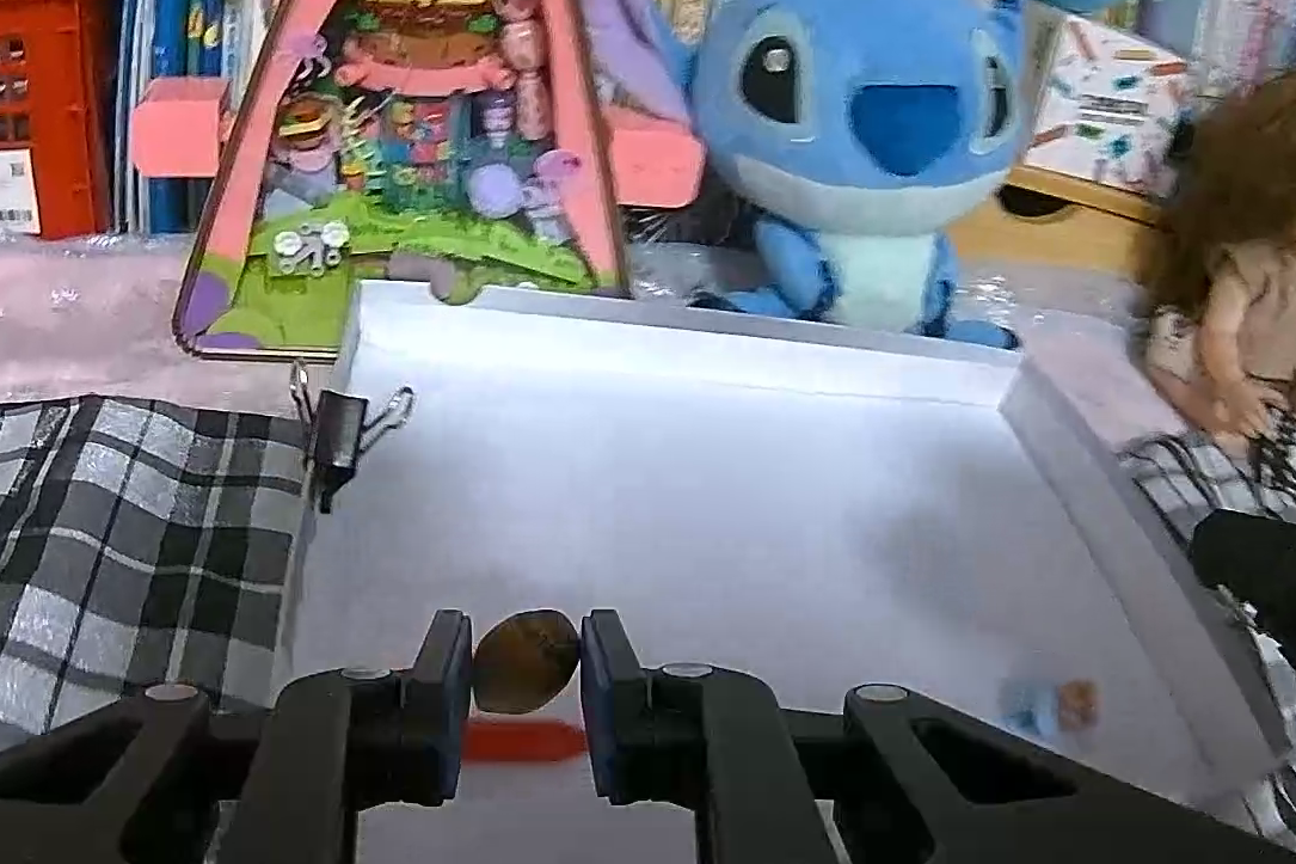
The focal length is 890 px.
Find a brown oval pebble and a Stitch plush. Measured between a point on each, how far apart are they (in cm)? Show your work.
Brown oval pebble: pixel (521, 665), depth ≈ 15.6 cm
Stitch plush: pixel (852, 87), depth ≈ 30.4 cm
Gap across the image ≈ 20.8 cm
Depth gap = 30.4 − 15.6 = 14.8 cm
Distance = √(gap across the image² + depth gap²) = √(20.8² + 14.8²) = 25.5 cm
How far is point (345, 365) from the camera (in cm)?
29.6
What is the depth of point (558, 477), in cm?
29.6
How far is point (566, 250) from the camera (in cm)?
34.5
